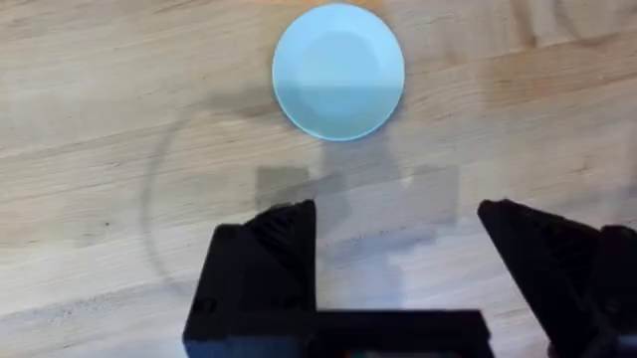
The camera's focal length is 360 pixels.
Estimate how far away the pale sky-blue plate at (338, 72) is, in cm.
31.1
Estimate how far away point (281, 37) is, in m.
0.313
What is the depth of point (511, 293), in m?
0.361
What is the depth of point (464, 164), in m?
0.339
